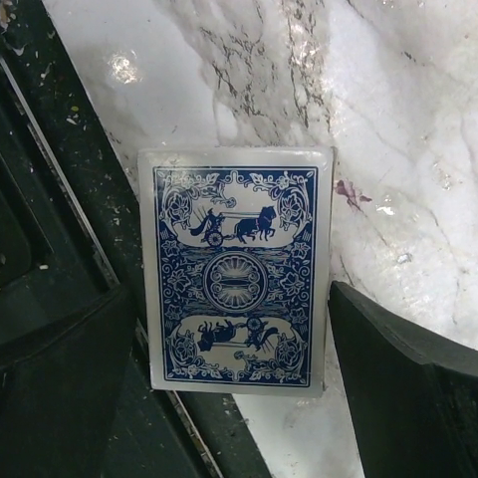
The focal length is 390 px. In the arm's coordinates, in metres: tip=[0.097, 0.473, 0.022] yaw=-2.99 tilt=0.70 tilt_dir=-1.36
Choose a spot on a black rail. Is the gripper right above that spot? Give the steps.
Black rail: pixel (75, 200)
Going straight down, the gripper lands at: (231, 292)
Offset right in the image ≈ -0.071 m
Offset up in the image ≈ 0.034 m
Image right, in the arm's axes = (cos(yaw), sin(yaw)) = (cos(-2.99), sin(-2.99)) = (-0.989, -0.151)
Image up, in the arm's axes = (-sin(yaw), cos(yaw)) = (0.151, -0.989)
Move = offset right × image right + offset up × image up = -0.071 × (-0.989, -0.151) + 0.034 × (0.151, -0.989) = (0.075, -0.023) m
New position = tip + move = (0.097, 0.473) + (0.075, -0.023) = (0.172, 0.450) m
Distance to move = √(0.075² + (-0.023)²) = 0.078 m
Lined up (within 0.02 m)? 0.078 ≥ 0.02, so no
